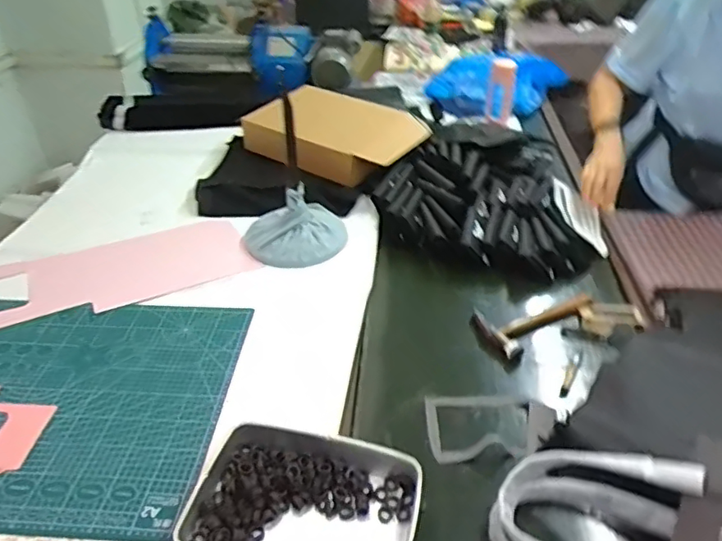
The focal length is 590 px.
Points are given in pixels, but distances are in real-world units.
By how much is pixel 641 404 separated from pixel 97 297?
0.979 metres

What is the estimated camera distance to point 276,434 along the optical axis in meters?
0.784

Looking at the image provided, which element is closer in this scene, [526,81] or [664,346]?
[664,346]

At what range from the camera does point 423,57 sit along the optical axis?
2121 mm

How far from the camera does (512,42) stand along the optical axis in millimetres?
2418

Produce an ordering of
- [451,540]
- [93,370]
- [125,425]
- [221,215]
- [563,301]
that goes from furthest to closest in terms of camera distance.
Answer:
[221,215] → [563,301] → [93,370] → [125,425] → [451,540]

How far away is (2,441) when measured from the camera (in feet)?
2.636

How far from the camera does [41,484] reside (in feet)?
2.506

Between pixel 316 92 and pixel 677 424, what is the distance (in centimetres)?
113.8

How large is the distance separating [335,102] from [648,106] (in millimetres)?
747

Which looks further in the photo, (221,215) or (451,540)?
(221,215)

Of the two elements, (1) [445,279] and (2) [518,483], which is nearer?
(2) [518,483]

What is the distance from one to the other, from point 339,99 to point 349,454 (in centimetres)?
98.6

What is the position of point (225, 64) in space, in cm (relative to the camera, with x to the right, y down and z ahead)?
(-42.3, -64.3, 183.4)

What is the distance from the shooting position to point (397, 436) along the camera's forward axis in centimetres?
88.0

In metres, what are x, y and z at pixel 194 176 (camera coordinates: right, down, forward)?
(-0.407, -0.230, 1.442)

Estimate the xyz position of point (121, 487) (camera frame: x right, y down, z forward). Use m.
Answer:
(-0.309, 0.280, 0.761)

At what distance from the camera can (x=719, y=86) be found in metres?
1.205

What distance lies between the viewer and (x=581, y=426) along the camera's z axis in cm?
81.5

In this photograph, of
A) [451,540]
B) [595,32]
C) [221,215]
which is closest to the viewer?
[451,540]

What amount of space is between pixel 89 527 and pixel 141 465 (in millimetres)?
97

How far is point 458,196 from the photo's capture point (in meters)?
1.281

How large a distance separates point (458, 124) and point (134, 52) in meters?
1.295
